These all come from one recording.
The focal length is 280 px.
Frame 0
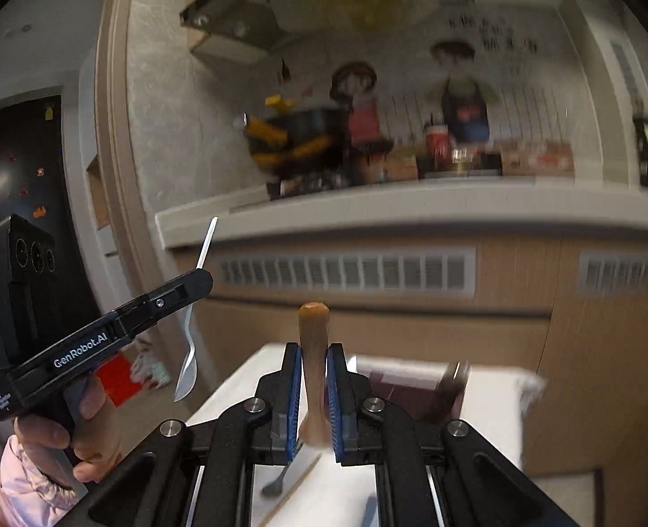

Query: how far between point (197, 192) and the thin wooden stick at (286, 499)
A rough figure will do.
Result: 878 mm
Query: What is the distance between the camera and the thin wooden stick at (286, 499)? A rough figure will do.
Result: 260 mm
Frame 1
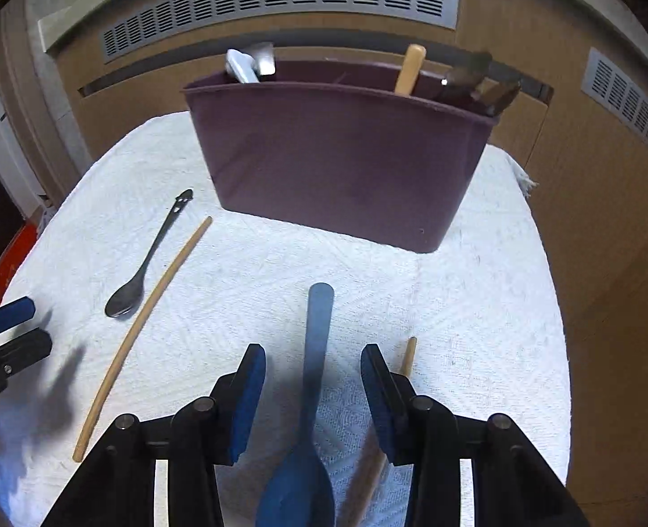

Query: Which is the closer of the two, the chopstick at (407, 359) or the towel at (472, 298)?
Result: the chopstick
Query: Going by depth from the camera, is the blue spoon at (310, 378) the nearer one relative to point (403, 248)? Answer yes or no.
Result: yes
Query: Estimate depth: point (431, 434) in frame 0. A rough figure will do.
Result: 59 mm
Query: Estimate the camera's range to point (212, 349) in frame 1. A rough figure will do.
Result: 141 mm
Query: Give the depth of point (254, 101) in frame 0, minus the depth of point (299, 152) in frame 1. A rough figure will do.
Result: 916 mm
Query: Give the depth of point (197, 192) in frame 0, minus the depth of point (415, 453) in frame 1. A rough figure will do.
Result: 774 mm
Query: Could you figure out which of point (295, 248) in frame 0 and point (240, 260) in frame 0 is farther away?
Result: point (240, 260) in frame 0
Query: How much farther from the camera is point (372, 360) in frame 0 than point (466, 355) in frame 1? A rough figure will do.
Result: 391 mm
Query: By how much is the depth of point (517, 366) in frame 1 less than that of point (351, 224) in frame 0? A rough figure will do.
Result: 316 mm
